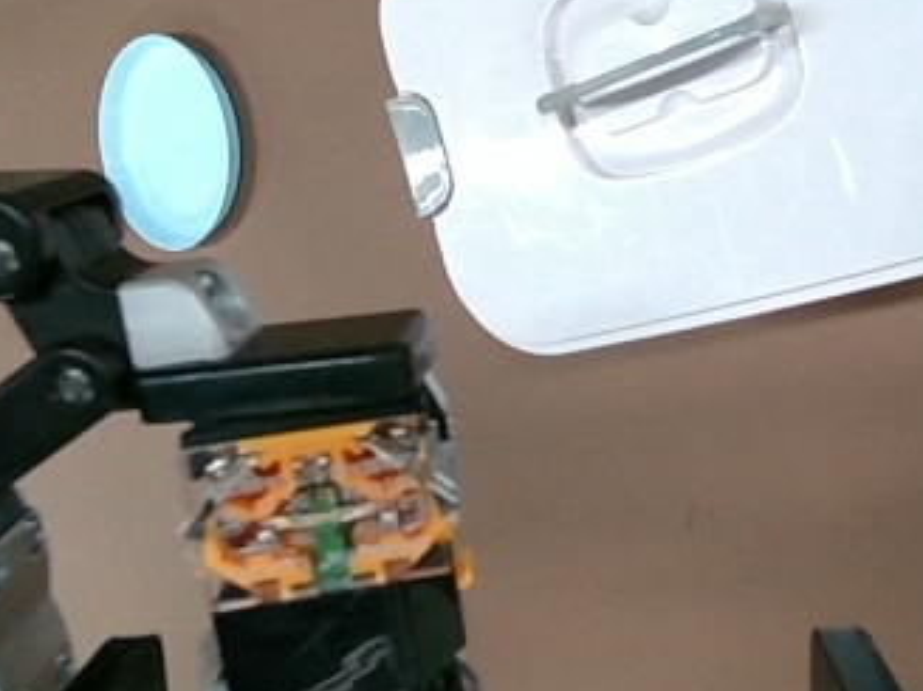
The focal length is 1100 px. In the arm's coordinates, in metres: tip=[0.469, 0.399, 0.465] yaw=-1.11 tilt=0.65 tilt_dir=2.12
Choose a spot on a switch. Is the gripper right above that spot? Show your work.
Switch: at (331, 523)
Spot straight below the gripper: (490, 653)
Gap right in the image ≈ 0.001 m
Gap up in the image ≈ 0.031 m
Image right, in the arm's axes = (cos(yaw), sin(yaw)) = (cos(-1.11), sin(-1.11)) = (0.445, -0.896)
Image up, in the arm's axes = (-sin(yaw), cos(yaw)) = (0.896, 0.445)
Move = gap right · image right + gap up · image up = 0.001 · (0.445, -0.896) + 0.031 · (0.896, 0.445) = (0.028, 0.013) m
Goal = tip + move = (0.469, 0.399) + (0.028, 0.013) = (0.497, 0.412) m
Distance to move = √(0.028² + 0.013²) = 0.031 m
Lined up (within 0.02 m)? 0.031 ≥ 0.02, so no
